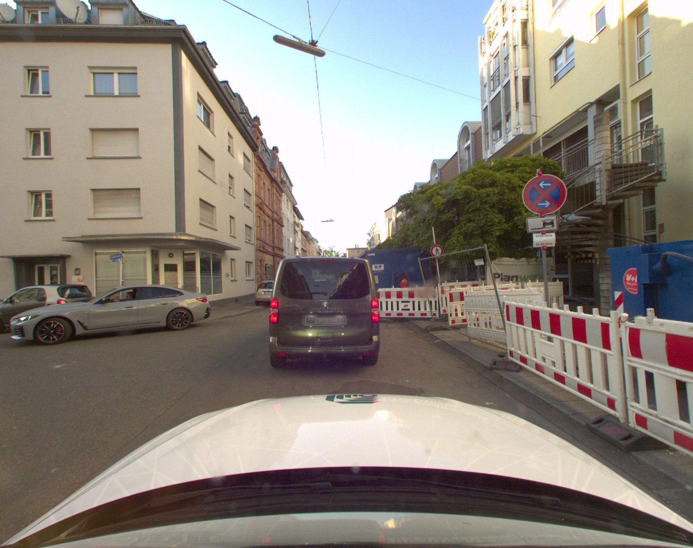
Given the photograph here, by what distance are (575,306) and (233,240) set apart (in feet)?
67.8

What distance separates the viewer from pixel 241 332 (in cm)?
914

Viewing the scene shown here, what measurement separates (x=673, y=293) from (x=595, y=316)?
1.44 m

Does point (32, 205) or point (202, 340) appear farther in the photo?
point (32, 205)

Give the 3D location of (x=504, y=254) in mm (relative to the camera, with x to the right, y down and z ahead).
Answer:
(5164, -631, 10398)

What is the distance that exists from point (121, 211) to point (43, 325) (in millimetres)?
8007

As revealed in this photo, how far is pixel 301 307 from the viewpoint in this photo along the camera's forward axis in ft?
16.4

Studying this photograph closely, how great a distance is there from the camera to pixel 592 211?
8.30m

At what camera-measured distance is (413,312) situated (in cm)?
1061

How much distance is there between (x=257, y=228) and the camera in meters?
27.3

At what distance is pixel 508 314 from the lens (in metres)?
4.87

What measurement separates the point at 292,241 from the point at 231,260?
27.7 metres

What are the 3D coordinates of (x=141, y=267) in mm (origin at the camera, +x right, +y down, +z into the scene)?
(-9299, -287, 14393)

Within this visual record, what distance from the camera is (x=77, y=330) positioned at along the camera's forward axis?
8310 mm

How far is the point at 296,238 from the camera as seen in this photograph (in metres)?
54.8

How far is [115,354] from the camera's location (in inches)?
270

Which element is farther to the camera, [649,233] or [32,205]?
[32,205]

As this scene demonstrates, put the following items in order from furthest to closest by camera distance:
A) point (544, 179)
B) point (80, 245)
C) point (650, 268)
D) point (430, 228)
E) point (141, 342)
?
point (80, 245) > point (430, 228) > point (141, 342) > point (544, 179) > point (650, 268)

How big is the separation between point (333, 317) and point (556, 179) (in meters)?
3.95

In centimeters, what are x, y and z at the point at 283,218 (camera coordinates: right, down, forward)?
(-824, -706, 4114)

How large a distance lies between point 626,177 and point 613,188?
0.38 metres

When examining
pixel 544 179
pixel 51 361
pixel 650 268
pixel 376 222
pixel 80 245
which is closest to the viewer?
pixel 650 268

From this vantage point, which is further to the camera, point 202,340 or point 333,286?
point 202,340
